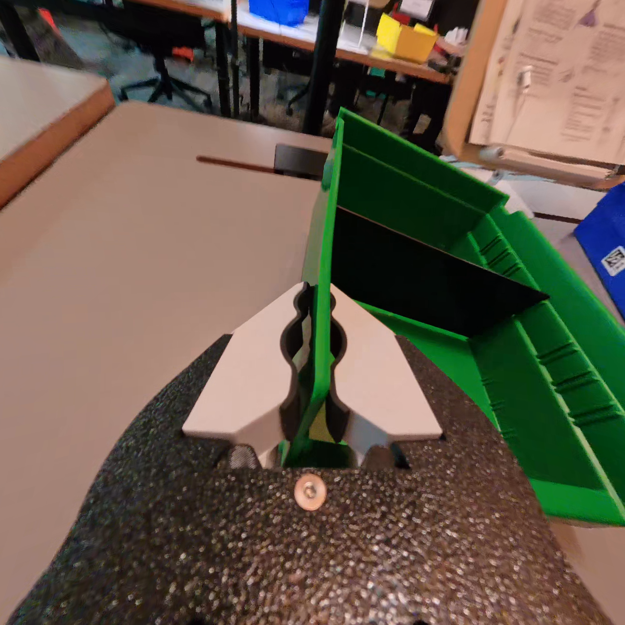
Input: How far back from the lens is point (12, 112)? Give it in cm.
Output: 33.4 cm
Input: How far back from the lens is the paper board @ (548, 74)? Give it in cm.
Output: 33.2 cm
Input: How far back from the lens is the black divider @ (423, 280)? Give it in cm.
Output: 21.9 cm
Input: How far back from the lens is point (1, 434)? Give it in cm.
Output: 16.7 cm
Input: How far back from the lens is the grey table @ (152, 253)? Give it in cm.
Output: 27.6 cm
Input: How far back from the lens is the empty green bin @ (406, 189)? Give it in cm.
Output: 29.2 cm
